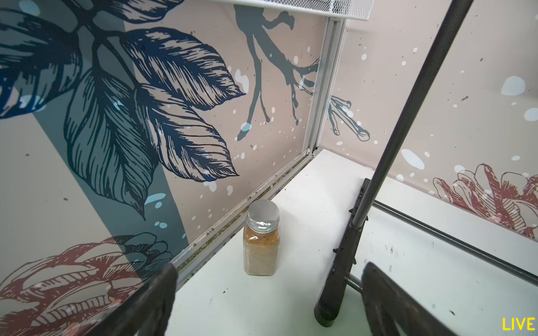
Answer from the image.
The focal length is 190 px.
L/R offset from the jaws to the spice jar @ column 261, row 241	Left: 0.009 metres.
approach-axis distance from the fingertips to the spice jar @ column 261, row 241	0.114 metres.
